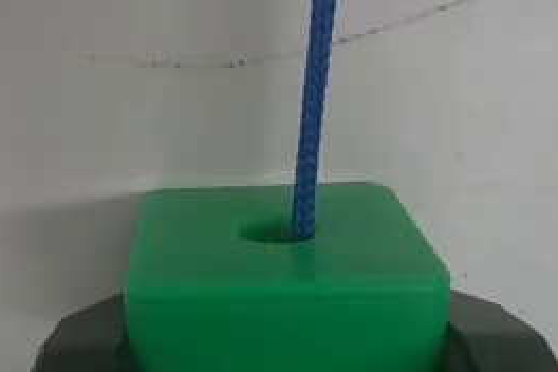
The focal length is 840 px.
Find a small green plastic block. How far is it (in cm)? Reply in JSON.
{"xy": [288, 354], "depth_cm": 7.6}
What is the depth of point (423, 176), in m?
0.102
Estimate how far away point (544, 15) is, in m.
0.095
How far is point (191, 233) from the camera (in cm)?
8.6
